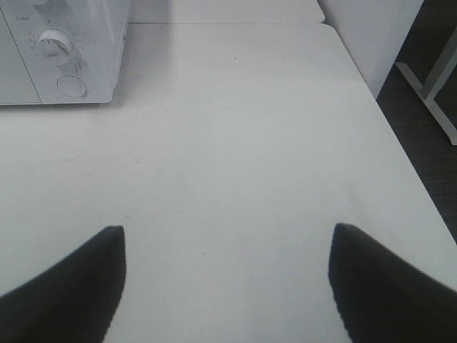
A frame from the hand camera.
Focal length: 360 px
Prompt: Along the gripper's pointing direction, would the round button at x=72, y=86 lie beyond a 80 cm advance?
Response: Nope.

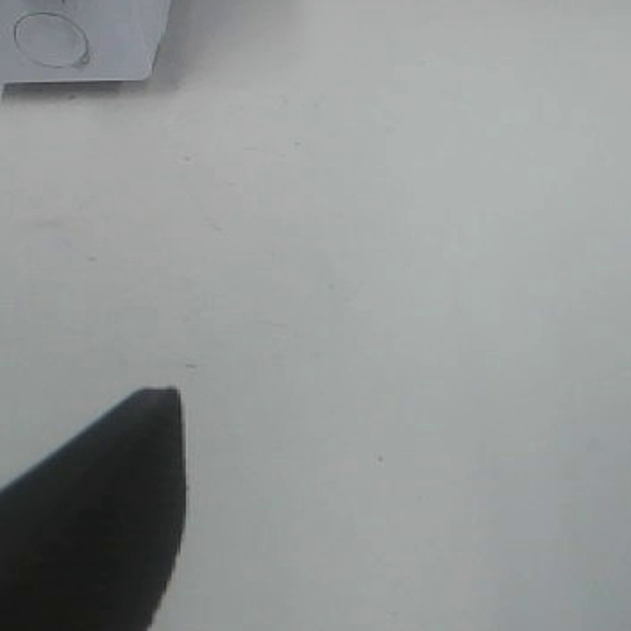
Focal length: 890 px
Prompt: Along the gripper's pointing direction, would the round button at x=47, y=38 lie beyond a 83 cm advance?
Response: Nope.

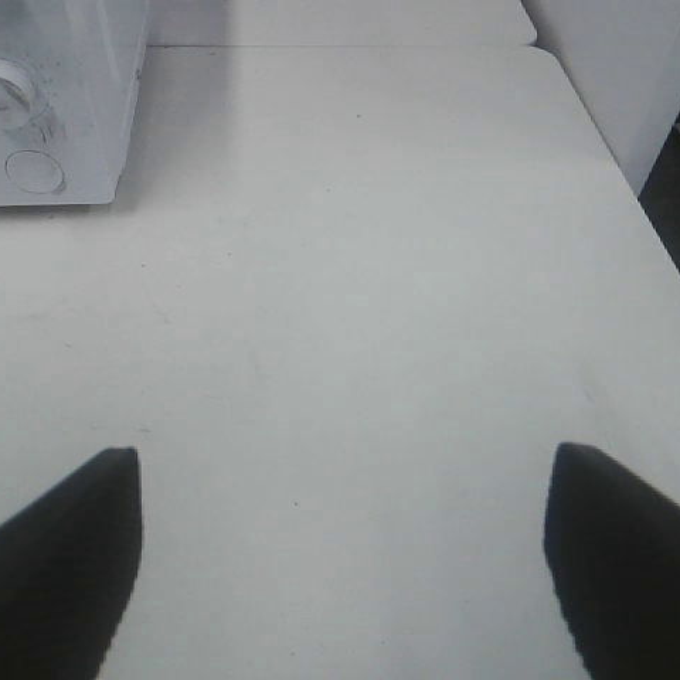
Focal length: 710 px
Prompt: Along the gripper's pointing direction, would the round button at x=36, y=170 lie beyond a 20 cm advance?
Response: Yep.

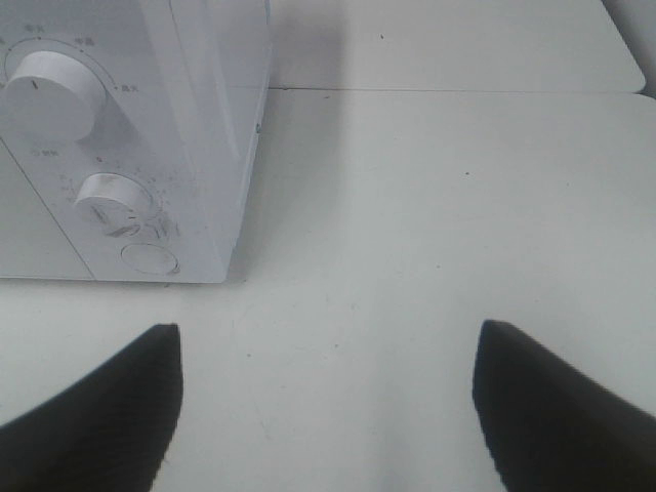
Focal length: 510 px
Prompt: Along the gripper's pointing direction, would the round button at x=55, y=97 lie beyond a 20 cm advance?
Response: Nope.

